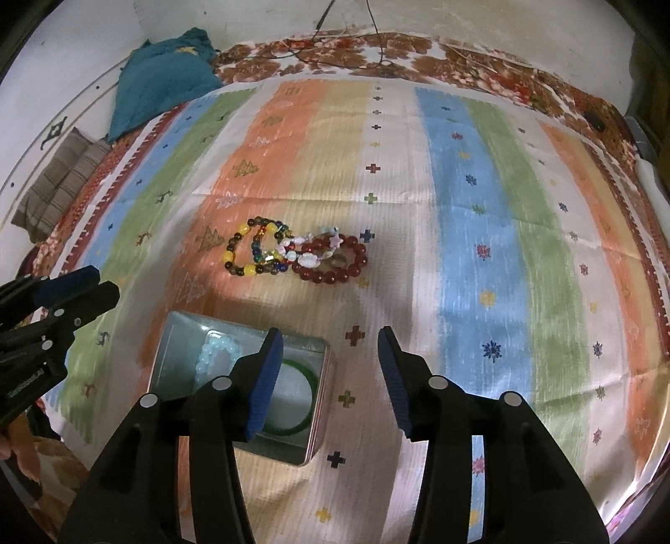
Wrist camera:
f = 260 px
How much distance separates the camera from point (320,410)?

16.4 cm

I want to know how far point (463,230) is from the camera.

27.7 cm

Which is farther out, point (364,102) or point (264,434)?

point (364,102)

